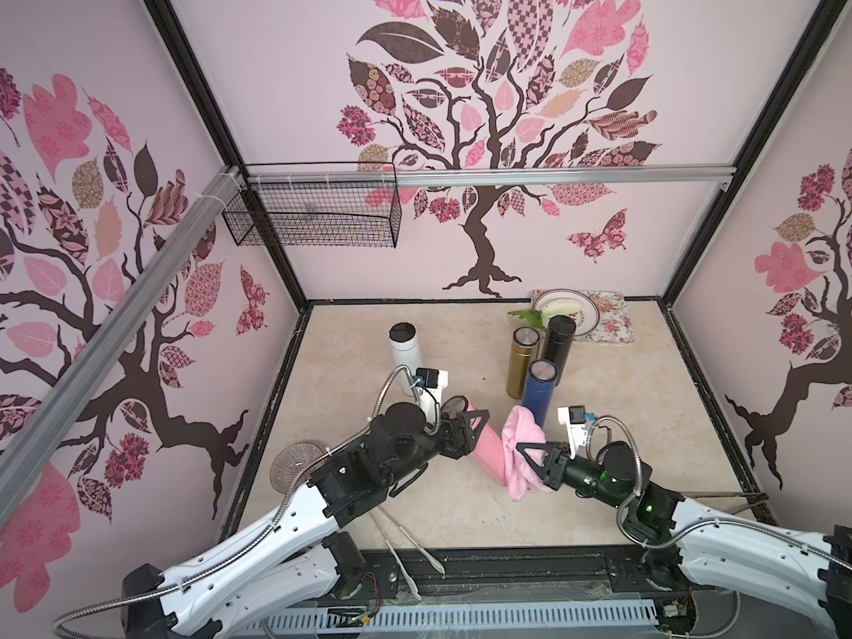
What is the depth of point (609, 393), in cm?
102.9
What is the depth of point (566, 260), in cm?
117.5
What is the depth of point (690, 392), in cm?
103.1
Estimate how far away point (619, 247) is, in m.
1.157
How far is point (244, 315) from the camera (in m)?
0.967
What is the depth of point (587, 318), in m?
1.175
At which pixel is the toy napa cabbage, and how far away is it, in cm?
(551, 308), 115.5 cm
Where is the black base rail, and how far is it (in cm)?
(456, 575), 76.3 cm
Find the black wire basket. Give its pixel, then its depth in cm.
(256, 214), 98.0 cm
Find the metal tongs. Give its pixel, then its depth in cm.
(430, 557), 75.2 cm
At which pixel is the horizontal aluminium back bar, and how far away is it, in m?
(253, 174), 0.930 m
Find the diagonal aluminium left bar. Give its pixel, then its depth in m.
(88, 374), 0.533 m
